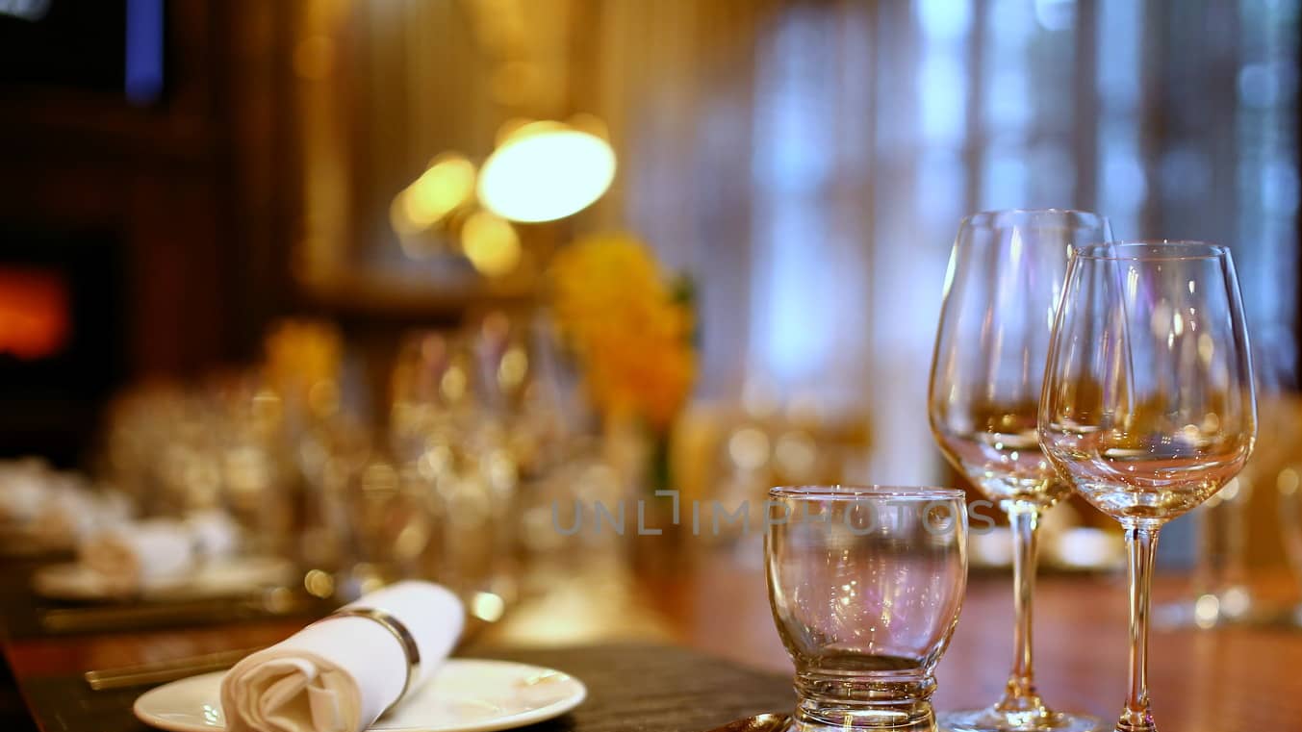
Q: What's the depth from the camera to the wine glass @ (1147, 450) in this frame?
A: 76.4 centimeters
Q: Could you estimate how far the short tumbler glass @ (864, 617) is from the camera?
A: 78.8 centimeters
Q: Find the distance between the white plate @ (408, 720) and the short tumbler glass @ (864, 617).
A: 18.0 centimeters
